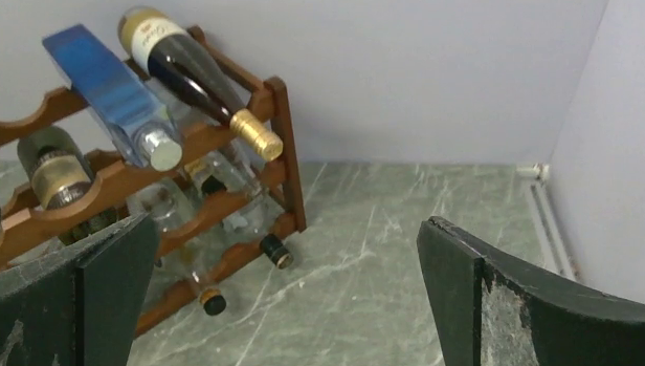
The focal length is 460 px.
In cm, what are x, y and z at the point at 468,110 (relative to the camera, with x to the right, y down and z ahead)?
(23.2, -11.6, 73.0)

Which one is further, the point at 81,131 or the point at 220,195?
the point at 81,131

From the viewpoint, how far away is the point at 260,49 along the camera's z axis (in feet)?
2.270

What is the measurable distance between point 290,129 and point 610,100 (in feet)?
1.343

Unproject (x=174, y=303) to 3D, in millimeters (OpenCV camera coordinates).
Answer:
(-201, 162, 611)

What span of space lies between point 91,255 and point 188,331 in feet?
1.797

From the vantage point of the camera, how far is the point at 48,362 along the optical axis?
0.087 metres

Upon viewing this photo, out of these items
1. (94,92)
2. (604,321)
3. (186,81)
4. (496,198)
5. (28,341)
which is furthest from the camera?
(496,198)

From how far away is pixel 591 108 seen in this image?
635mm

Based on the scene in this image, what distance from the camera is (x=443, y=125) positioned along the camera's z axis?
2.473ft

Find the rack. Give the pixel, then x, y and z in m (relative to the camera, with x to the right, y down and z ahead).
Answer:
(289, 183), at (-0.047, -0.001, 0.638)

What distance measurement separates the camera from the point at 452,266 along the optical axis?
117 mm

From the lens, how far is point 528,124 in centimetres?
73.5

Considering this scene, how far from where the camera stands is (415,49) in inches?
26.22

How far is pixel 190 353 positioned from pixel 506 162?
1.928ft

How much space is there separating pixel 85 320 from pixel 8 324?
2.7cm

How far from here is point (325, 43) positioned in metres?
0.674

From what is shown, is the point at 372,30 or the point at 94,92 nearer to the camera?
the point at 94,92
